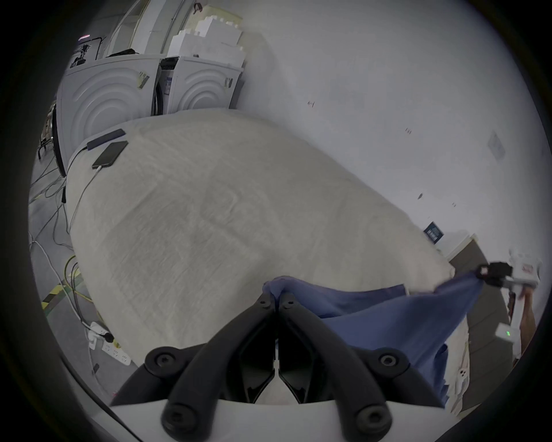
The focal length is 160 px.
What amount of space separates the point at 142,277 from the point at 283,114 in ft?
4.125

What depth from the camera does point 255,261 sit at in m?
0.270

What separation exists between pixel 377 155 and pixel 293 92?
0.729 metres

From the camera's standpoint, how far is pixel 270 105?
1049 millimetres

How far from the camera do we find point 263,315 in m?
0.078

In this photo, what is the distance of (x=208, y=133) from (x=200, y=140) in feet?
0.266

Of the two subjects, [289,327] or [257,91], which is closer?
[289,327]

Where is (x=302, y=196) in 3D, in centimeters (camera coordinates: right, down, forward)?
(7.5, -7.2, 46.2)

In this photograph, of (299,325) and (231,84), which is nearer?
(299,325)

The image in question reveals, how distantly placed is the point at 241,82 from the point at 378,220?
145.3 centimetres

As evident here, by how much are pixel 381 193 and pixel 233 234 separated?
108.0 cm

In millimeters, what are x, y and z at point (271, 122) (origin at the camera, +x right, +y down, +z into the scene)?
(-38, -724, 1050)

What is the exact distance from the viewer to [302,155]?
730 mm

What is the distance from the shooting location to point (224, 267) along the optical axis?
0.791 ft

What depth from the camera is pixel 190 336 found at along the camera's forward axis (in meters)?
0.156

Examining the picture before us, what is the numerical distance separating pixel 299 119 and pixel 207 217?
1060 mm

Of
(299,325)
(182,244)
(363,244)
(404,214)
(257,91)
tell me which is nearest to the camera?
(299,325)

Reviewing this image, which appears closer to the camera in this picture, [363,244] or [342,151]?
[363,244]

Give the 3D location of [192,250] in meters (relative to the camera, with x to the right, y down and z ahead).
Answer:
(-0.134, 0.047, 0.236)

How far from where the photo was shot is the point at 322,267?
1.035 feet

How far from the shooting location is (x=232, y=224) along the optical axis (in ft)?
0.998

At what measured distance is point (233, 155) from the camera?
480 millimetres

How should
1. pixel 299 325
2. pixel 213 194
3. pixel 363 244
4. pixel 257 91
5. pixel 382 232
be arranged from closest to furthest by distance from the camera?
1. pixel 299 325
2. pixel 213 194
3. pixel 363 244
4. pixel 382 232
5. pixel 257 91
